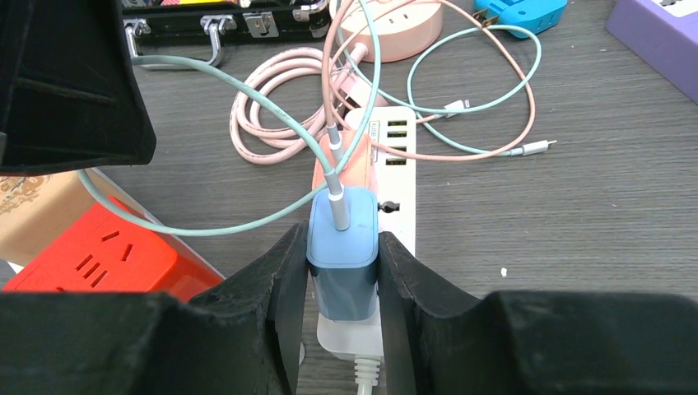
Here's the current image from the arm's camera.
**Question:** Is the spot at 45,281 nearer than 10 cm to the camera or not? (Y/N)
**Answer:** N

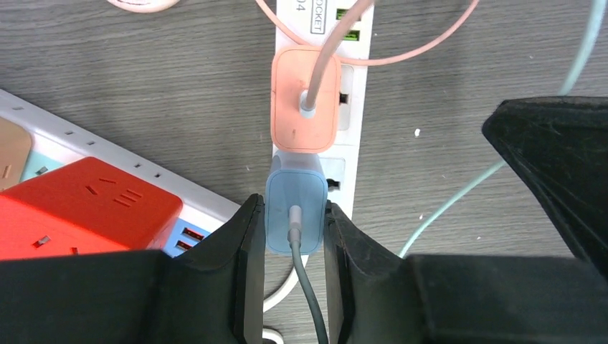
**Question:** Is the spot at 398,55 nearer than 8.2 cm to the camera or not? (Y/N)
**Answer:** N

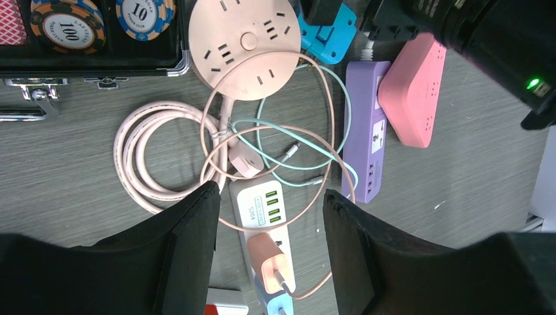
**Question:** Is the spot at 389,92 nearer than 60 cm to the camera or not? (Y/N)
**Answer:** Y

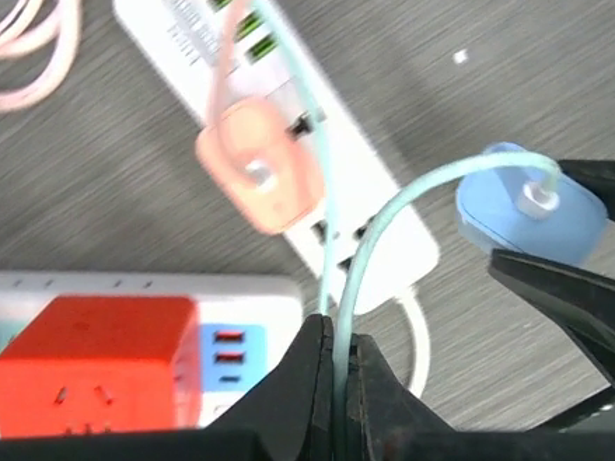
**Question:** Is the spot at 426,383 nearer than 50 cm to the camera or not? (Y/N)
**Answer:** Y

